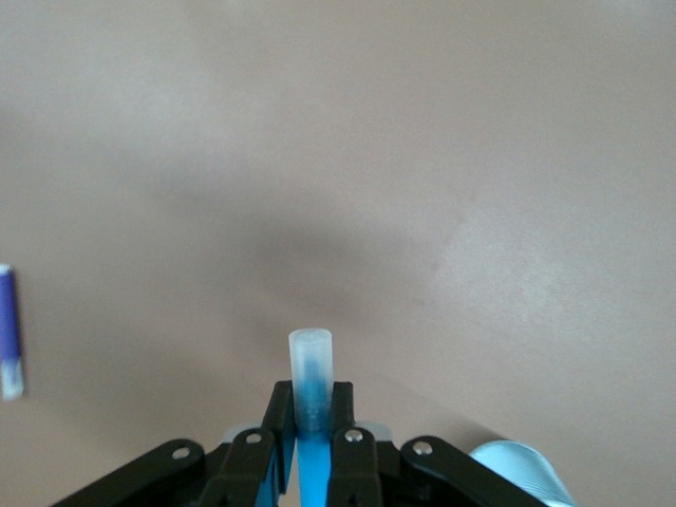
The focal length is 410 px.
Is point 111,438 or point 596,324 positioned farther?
point 111,438

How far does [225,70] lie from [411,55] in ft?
0.56

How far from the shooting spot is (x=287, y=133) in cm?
37.4

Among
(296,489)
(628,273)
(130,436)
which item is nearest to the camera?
(628,273)

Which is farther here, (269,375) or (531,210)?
(269,375)

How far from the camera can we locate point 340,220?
0.37 meters

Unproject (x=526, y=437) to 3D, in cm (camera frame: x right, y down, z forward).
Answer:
(15.9, 15.6, 34.7)

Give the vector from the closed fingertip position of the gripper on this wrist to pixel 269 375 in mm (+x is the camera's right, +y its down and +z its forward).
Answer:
(-55, 52, 216)

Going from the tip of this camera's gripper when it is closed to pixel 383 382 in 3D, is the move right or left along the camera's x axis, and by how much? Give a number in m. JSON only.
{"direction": "right", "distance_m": 0.050}

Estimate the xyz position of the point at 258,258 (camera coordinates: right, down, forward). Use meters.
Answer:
(-0.076, 0.003, 0.380)

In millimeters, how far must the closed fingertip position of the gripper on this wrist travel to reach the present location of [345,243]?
216

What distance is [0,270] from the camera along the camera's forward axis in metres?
0.41

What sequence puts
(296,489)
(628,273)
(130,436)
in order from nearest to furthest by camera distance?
(628,273), (296,489), (130,436)

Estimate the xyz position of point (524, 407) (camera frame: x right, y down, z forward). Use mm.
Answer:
(157, 130, 347)

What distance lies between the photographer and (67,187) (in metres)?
0.41

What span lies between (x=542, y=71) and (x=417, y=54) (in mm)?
105

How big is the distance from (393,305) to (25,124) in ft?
1.35

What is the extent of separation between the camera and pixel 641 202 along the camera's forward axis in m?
0.33

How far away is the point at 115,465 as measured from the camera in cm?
40.6

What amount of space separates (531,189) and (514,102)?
75mm

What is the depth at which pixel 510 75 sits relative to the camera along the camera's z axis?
1.128 feet

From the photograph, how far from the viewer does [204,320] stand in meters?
0.39

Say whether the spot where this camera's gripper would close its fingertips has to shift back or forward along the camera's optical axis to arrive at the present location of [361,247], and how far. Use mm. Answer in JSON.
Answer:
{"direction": "forward", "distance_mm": 202}

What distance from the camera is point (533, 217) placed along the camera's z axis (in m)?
0.34

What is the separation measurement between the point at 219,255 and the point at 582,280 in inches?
12.62

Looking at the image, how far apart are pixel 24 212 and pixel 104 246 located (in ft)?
0.32
